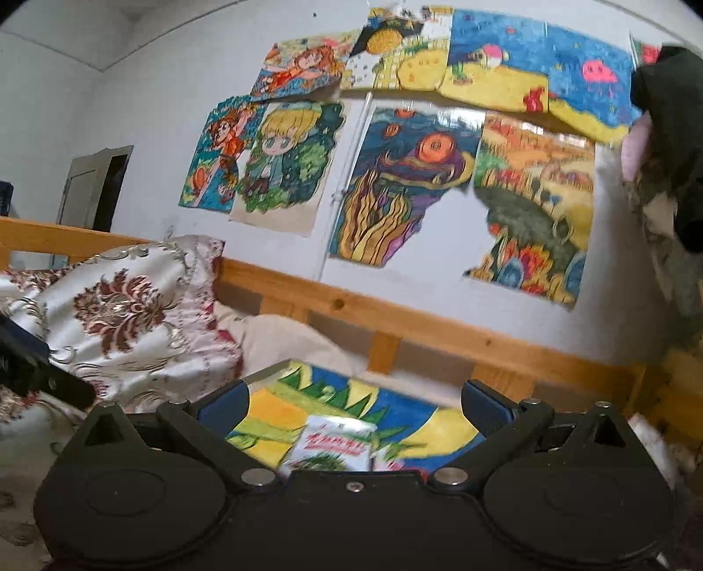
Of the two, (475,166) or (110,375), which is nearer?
(110,375)

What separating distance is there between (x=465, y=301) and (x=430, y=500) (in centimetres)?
59.9

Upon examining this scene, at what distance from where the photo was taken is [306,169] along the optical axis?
0.735m

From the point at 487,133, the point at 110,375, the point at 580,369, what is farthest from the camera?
the point at 487,133

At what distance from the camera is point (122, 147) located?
106.3cm

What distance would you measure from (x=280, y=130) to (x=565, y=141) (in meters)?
0.692

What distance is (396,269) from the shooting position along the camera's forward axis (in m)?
0.661

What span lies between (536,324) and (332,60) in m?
0.822

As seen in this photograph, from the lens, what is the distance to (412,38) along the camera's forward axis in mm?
632

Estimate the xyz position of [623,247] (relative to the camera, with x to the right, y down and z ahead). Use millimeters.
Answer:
(541, -113, 491)

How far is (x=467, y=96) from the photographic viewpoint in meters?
0.597

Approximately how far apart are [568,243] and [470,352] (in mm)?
296

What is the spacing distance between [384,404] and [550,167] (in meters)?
0.567

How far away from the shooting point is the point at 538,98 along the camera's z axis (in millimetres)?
528

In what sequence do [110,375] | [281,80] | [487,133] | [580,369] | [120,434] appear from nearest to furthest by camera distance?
[120,434] → [110,375] → [580,369] → [487,133] → [281,80]

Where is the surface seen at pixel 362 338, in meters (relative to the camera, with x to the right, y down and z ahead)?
(0.014, 0.068, 0.626)

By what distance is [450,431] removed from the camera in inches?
17.40

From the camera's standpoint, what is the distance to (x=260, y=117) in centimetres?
79.6

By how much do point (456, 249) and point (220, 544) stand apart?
640 millimetres

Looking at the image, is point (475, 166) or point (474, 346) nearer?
point (474, 346)

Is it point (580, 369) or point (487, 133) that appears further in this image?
point (487, 133)

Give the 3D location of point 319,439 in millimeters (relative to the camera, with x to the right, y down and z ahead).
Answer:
(-47, 177, 400)

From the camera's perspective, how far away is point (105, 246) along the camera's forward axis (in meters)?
0.539
